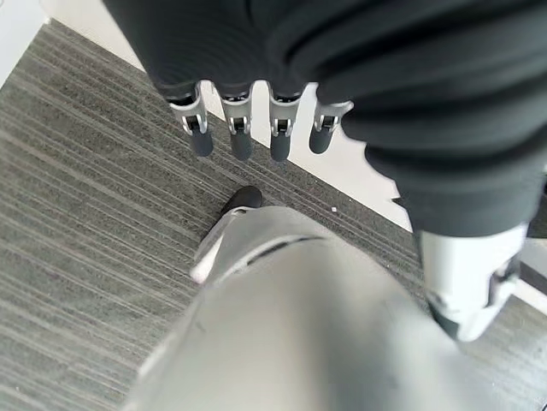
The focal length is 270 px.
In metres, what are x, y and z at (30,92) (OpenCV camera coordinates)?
(-0.508, -0.261, 0.545)

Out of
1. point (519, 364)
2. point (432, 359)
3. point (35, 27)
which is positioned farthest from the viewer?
point (519, 364)

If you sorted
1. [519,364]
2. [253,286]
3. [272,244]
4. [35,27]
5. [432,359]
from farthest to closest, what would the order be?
[519,364]
[35,27]
[272,244]
[253,286]
[432,359]

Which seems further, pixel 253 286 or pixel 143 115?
pixel 143 115

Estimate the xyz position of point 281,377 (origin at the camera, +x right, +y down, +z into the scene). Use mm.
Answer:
(1, 43, 73)

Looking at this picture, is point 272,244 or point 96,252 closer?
point 272,244

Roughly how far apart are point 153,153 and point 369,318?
601 mm

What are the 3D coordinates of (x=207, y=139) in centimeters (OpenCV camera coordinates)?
(-4.2, -4.7, 15.9)

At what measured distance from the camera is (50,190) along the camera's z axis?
1.799 feet

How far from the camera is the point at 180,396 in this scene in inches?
3.12

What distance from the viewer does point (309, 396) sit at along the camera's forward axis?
2.71 inches

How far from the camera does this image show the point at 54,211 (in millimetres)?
548

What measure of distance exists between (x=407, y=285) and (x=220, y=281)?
0.648 meters

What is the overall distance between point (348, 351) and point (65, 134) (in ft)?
2.280

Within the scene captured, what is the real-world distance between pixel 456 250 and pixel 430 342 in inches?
1.31

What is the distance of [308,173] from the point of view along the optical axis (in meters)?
0.627

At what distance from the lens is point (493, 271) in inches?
3.32

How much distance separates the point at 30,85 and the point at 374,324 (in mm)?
773

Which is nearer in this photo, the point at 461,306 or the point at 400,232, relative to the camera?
the point at 461,306

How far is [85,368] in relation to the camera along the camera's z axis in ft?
1.808

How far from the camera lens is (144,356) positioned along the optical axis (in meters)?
0.569

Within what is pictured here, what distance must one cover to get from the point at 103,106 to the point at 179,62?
24.86 inches

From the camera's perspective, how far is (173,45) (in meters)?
0.065
